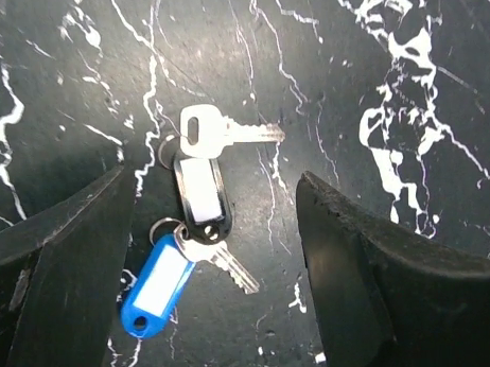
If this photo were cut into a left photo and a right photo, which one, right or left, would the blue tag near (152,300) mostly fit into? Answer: left
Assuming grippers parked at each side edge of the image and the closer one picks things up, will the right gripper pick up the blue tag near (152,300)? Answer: no
